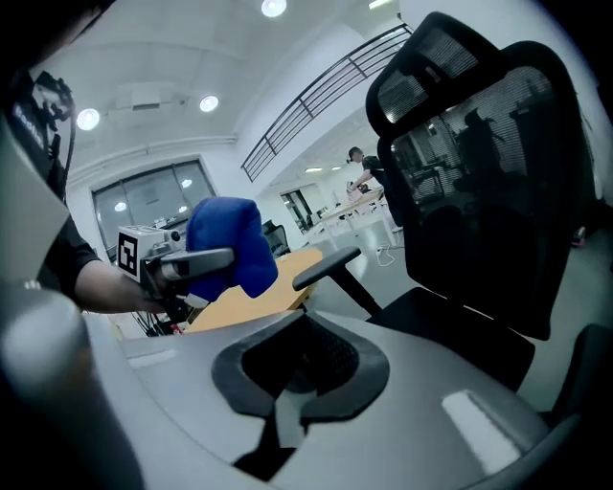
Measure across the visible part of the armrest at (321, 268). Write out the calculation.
Real size ≈ 23.8 cm
Endpoints: (292, 284), (359, 249)
Size in the image = sqrt((359 - 292)^2 + (284 - 249)^2) = 76 px
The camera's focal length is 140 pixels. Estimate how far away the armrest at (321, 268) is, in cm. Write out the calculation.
Depth = focal length * real size / size in the image = 140 * 23.8 / 76 = 43.8 cm
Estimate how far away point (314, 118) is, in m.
2.85
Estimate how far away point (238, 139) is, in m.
4.37
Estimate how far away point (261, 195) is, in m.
5.21
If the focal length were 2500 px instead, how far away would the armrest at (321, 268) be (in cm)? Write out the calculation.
Depth = focal length * real size / size in the image = 2500 * 23.8 / 76 = 782.9 cm
